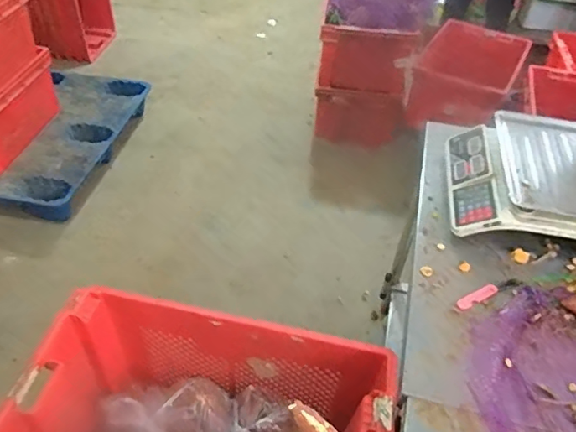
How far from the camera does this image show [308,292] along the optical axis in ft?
6.08

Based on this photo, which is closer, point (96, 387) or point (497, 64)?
point (96, 387)

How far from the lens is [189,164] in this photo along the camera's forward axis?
2.36 metres

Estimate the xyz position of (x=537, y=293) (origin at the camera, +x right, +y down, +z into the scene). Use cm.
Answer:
(42.7, 13.3, 88.1)

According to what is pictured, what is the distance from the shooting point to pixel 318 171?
236.6 centimetres

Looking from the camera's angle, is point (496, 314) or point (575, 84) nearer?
point (496, 314)

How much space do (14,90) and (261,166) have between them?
1093 millimetres

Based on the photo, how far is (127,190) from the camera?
2.15m

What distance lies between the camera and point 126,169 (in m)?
2.23

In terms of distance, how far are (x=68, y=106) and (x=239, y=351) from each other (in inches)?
72.45

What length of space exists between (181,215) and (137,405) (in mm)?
1237

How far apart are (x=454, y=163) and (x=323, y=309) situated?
0.84 meters

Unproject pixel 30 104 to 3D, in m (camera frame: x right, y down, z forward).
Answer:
(-1.074, -0.464, 2.048)

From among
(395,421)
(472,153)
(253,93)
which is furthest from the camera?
(253,93)

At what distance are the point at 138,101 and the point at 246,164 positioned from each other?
68.8 cm

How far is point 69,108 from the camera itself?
233.2 cm

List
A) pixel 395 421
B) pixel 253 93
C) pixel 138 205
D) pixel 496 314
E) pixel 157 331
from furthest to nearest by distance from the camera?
pixel 253 93 → pixel 138 205 → pixel 157 331 → pixel 496 314 → pixel 395 421

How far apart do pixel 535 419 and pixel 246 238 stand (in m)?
1.41

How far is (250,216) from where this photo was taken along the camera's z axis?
2131mm

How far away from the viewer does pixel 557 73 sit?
2.23 meters

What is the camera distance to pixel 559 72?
87.54 inches

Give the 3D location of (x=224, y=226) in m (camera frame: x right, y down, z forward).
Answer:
(-0.272, 0.046, 2.093)

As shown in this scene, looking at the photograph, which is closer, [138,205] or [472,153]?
[472,153]
